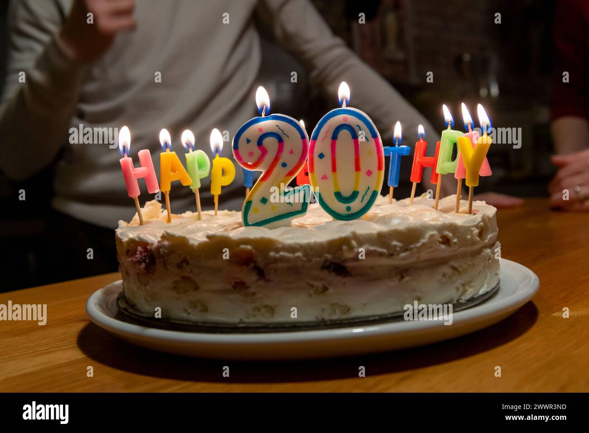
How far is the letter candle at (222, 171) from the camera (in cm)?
52.1
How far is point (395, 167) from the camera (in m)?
0.532
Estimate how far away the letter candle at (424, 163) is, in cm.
52.6
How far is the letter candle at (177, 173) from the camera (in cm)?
47.9
